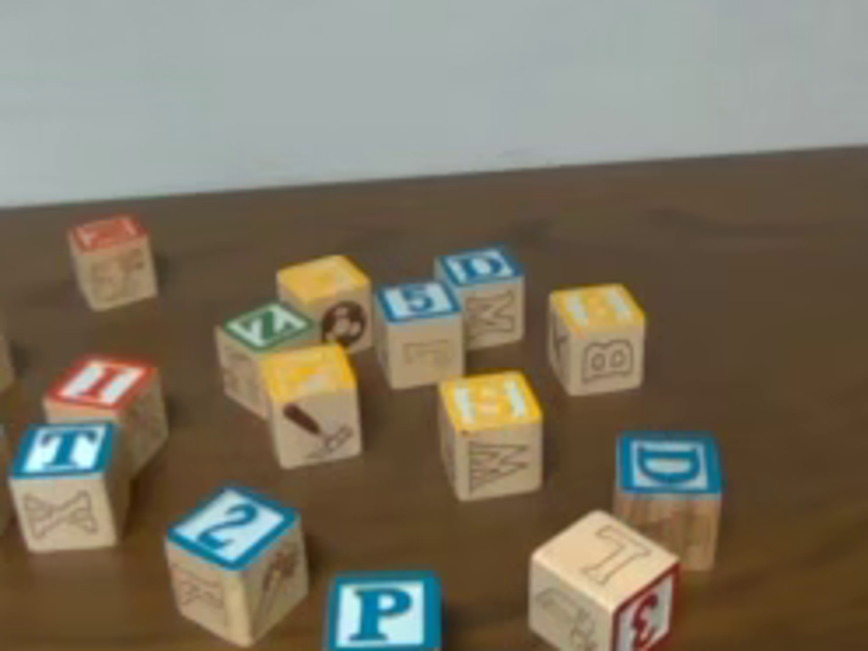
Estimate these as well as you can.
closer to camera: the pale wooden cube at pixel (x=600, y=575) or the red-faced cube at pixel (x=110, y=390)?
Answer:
It looks like the pale wooden cube is nearer.
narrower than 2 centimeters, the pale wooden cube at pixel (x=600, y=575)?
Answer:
Nope.
